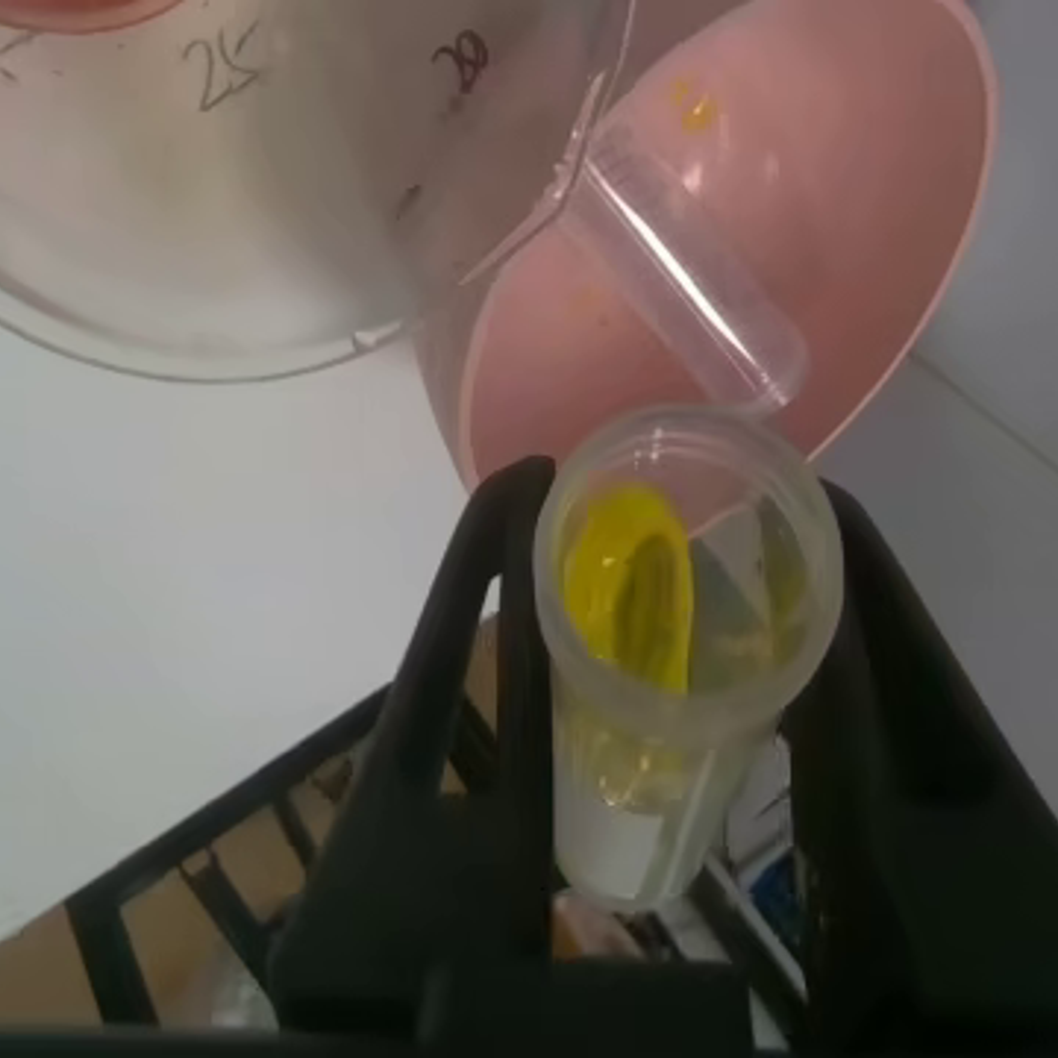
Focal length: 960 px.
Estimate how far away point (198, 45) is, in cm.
18.2
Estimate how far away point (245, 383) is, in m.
0.24
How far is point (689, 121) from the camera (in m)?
0.25
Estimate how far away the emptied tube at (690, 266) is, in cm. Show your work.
Actual size ≈ 3.1 cm
Opposite edges: (635, 313), (721, 241)
Apparent size = √((721 - 635)² + (313 - 241)²) = 112 px
Depth = focal length · actual size / apparent size = 960 · 3.1 / 112 = 26.6 cm
